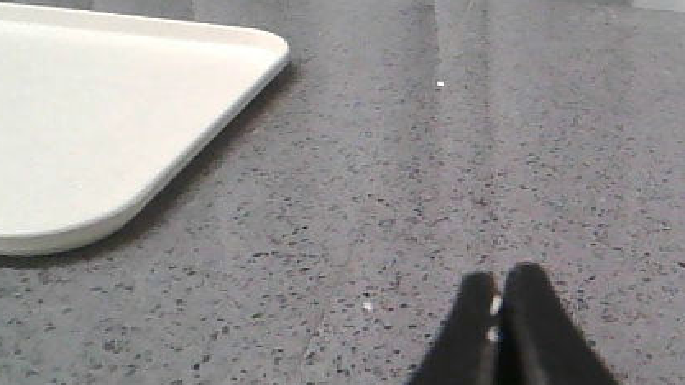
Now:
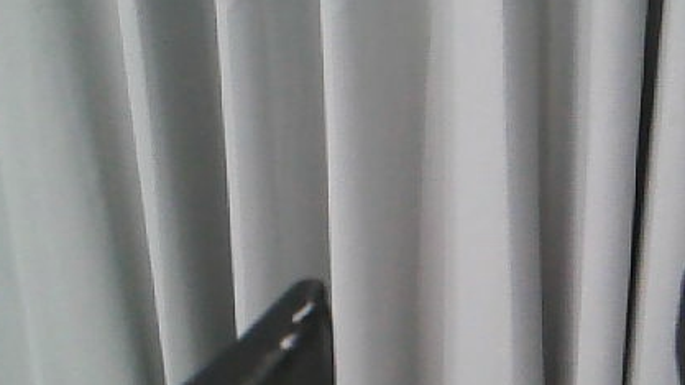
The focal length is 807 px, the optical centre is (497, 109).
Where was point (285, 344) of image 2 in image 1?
on the gripper
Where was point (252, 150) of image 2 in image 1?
out of view
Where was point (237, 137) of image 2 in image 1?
out of view
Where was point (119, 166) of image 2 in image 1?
out of view
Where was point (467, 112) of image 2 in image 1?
out of view
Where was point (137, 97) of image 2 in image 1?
out of view
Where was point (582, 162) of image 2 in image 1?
out of view
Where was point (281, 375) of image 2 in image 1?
on the gripper
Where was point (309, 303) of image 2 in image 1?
on the gripper
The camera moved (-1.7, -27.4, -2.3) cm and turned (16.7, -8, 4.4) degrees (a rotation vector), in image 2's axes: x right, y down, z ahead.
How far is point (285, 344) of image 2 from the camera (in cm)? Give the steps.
In image 1: it moves with the camera, so can't triangulate
Depth by eye ≈ 9.1 cm
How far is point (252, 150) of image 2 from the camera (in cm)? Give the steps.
In image 1: out of view, so can't triangulate
Depth by eye ≈ 67.8 cm
